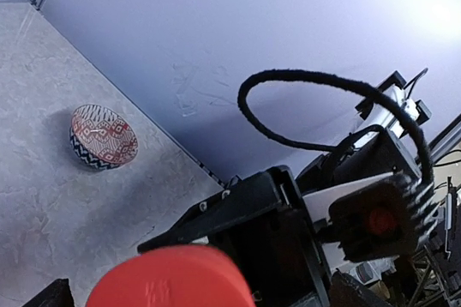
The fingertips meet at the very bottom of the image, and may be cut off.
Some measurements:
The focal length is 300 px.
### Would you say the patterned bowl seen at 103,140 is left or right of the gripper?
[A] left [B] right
A

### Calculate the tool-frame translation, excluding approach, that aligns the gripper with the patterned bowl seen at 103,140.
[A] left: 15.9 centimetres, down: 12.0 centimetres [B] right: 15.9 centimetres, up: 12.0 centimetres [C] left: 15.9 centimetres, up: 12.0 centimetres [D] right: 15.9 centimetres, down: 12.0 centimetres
A

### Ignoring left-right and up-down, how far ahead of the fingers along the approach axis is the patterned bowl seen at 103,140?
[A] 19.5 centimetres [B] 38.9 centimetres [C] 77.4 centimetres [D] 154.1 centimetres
B

